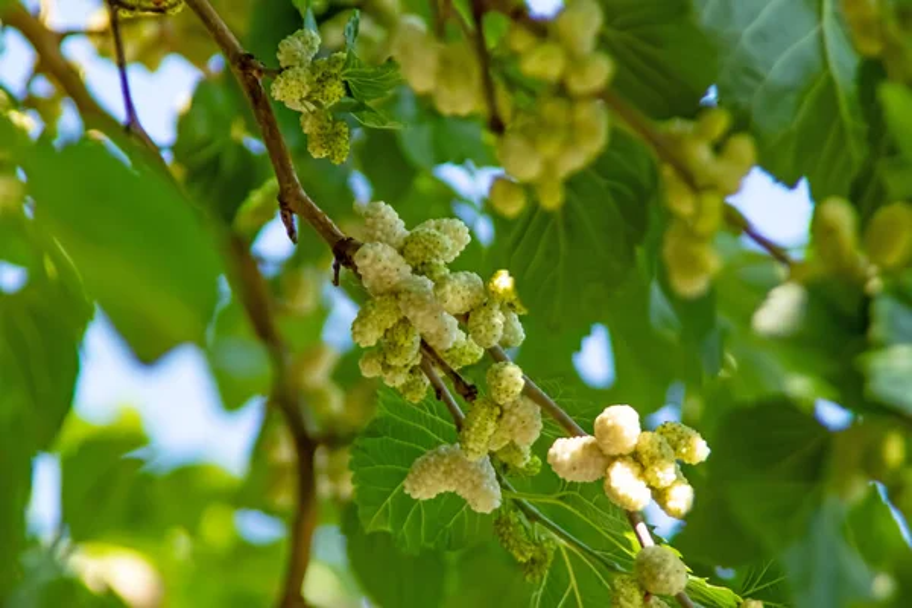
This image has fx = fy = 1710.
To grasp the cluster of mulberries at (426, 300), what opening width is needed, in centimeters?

4.1 cm

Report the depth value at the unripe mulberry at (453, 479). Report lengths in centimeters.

44.7 cm

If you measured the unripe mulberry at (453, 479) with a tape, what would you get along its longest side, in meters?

0.024 m

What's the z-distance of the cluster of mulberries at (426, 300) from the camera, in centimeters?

42.8 cm

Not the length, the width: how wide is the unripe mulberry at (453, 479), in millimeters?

12 mm

